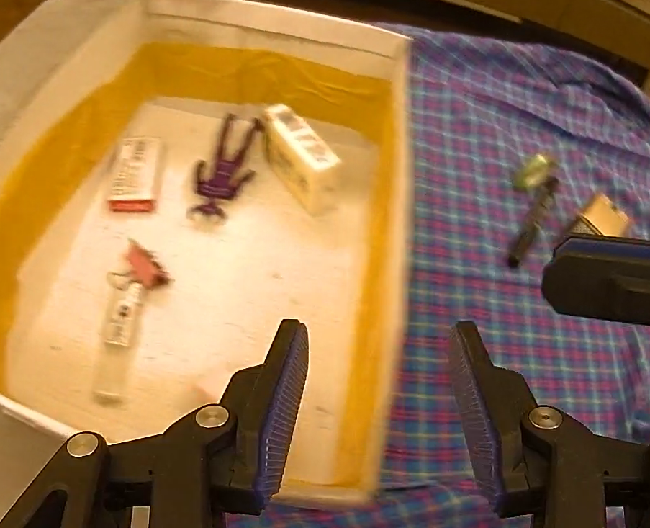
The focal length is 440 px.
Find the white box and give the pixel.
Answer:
[391, 202]

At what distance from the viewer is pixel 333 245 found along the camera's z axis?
33.6 centimetres

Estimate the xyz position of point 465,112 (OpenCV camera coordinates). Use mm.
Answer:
(149, -161, 438)

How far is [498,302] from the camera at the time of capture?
33.1cm

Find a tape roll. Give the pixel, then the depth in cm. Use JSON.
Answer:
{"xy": [535, 173], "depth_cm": 39.4}

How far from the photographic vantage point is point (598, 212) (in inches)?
13.31

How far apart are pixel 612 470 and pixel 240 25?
13.75 inches

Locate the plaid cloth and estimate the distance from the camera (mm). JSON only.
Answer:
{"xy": [590, 377], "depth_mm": 305}

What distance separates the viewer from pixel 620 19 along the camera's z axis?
120.6 centimetres

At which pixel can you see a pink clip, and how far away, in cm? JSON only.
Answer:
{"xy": [143, 270], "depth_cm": 28.5}

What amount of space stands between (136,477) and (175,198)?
0.955 ft

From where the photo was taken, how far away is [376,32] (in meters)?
0.296

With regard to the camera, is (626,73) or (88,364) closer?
(88,364)

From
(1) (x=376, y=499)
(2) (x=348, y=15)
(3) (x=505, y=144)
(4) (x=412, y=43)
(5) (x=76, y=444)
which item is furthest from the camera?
(2) (x=348, y=15)

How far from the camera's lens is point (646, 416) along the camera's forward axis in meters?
0.284

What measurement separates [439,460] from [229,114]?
1.062 feet

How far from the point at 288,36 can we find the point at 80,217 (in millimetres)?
214

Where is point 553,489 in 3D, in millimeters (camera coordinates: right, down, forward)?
(36, 38, 59)

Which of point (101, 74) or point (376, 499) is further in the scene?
point (101, 74)

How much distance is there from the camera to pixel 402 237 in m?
0.199

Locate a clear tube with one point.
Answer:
[118, 342]

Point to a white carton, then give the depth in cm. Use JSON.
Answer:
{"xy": [301, 158], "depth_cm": 30.9}

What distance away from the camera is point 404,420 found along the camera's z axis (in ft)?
0.900
